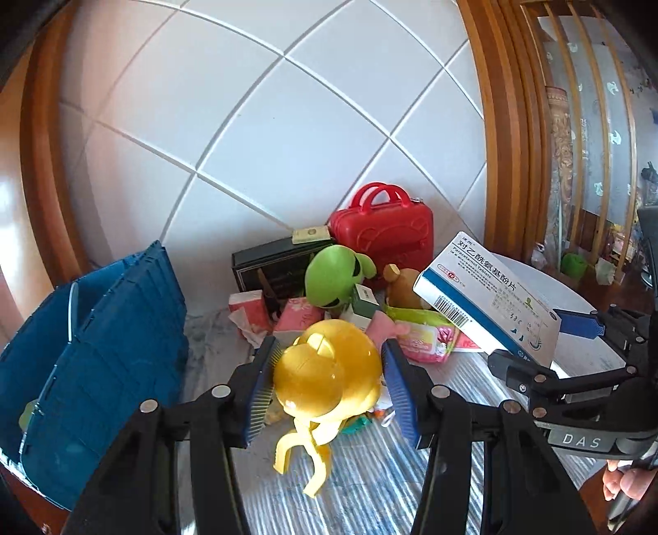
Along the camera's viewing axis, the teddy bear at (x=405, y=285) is 53.0 cm out.
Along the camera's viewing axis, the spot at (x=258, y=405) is 8.2 cm out.
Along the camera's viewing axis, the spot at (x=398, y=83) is 62.1 cm out.
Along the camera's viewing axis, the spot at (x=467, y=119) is 73.8 cm out.
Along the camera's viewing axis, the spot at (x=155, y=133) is 48.8 cm out.
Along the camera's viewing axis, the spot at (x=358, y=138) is 67.9 cm out.
